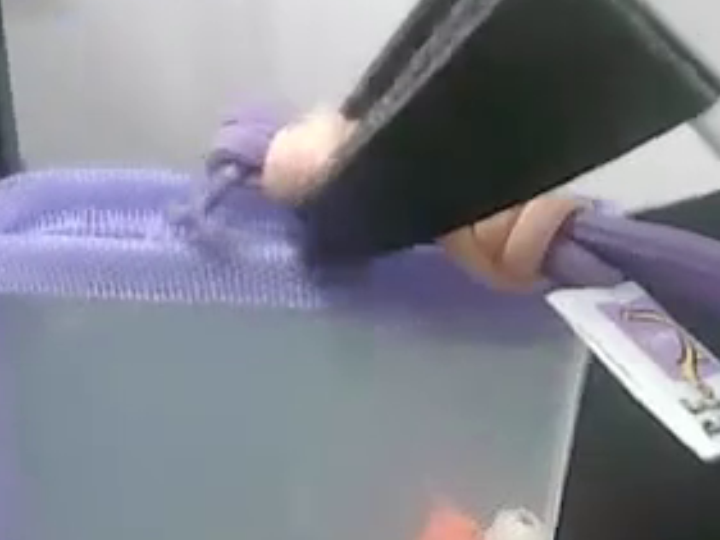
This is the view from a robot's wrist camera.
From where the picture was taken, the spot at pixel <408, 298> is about 21.1 centimetres away.
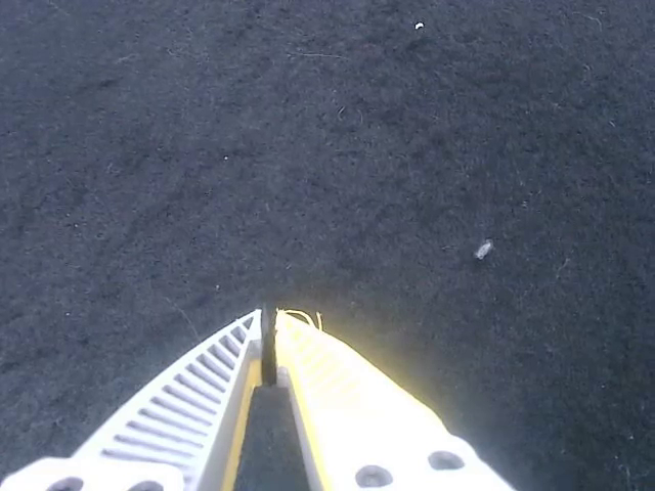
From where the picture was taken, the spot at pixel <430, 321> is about 16.7 centimetres away.
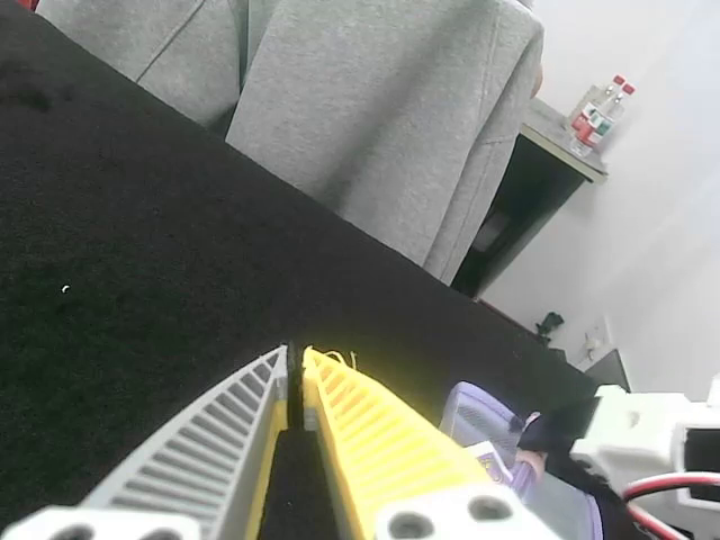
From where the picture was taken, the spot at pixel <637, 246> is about 111.7 centimetres away.
